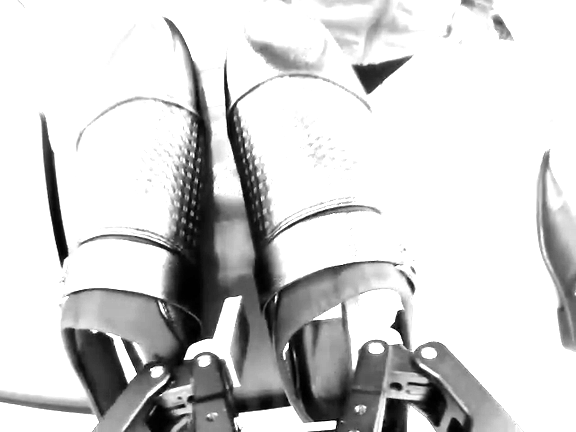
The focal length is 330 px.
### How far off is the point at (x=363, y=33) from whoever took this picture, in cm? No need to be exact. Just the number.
40

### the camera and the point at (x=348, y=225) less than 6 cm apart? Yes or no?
No.

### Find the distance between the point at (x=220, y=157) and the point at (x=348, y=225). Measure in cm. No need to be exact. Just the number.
11

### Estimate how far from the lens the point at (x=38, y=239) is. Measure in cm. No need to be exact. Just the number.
19

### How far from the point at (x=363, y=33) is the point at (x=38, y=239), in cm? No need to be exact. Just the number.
45

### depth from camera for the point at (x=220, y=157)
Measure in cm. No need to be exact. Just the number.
20

